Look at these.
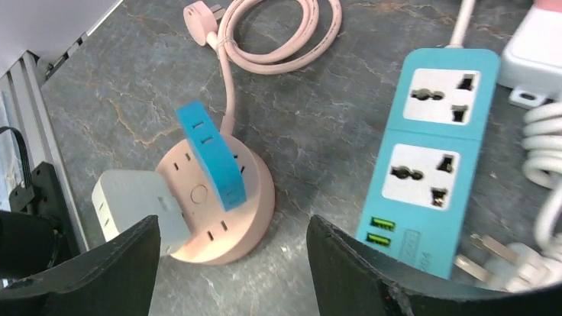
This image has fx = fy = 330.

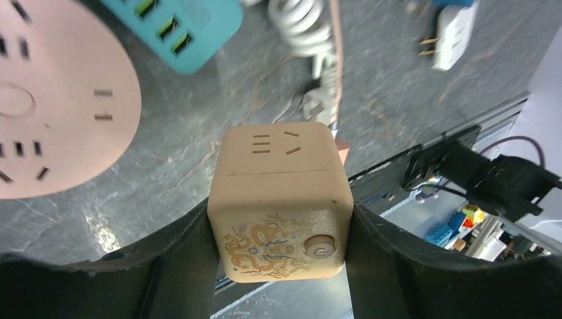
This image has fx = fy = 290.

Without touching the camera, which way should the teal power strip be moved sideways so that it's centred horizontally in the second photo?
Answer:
right
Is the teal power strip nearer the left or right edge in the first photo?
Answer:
right
